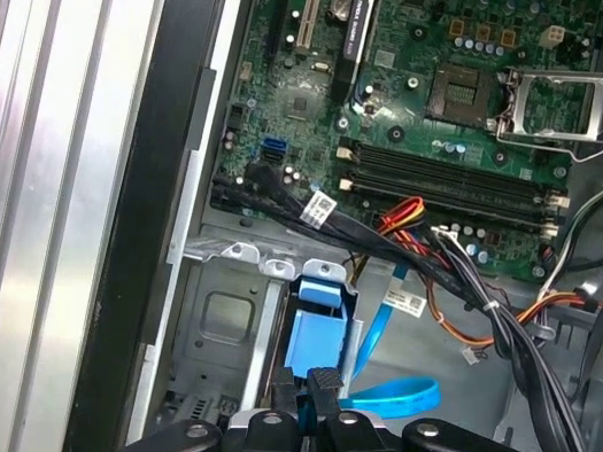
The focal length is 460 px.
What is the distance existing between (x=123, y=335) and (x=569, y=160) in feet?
1.032

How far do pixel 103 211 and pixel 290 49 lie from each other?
0.185m

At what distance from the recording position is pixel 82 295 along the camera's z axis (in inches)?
13.40

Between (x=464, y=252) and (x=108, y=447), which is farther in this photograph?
(x=464, y=252)

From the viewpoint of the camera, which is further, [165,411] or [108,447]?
[165,411]

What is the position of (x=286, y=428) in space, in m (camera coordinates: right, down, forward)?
(-0.004, 0.049, 0.111)

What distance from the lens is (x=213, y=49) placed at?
0.172 m

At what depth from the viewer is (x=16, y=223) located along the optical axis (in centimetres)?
33.7

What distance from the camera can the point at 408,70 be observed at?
327 millimetres

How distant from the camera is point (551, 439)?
225mm

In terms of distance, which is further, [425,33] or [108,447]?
[425,33]

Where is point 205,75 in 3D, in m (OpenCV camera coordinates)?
(-0.037, -0.058, 0.171)

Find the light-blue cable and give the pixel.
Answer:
(396,394)

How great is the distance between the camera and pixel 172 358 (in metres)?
0.336

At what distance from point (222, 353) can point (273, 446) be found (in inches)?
9.70

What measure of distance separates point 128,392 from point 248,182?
17.5 centimetres

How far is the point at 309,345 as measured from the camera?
185 mm

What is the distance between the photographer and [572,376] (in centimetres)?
26.6
